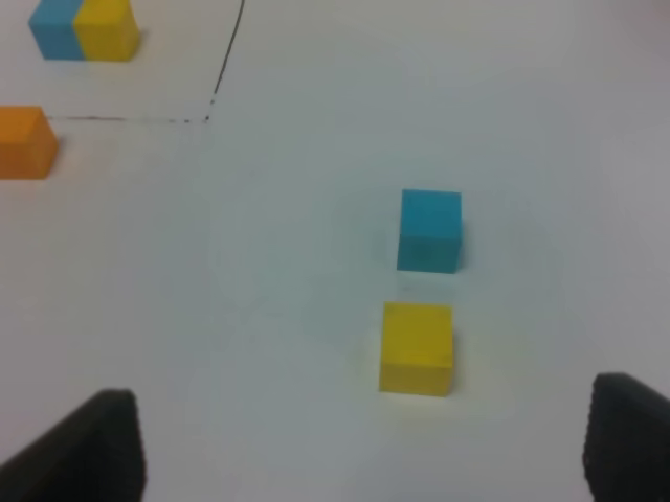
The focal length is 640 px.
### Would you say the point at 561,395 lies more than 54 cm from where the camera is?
No

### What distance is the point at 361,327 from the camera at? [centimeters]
About 42.1 cm.

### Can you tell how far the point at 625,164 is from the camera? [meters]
Somewhere near 0.514 m.

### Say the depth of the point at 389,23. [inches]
Close to 25.2 in.

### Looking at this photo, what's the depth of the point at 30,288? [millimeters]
The point at 30,288 sits about 447 mm away.

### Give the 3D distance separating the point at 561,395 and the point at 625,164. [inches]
Just about 8.7 in.

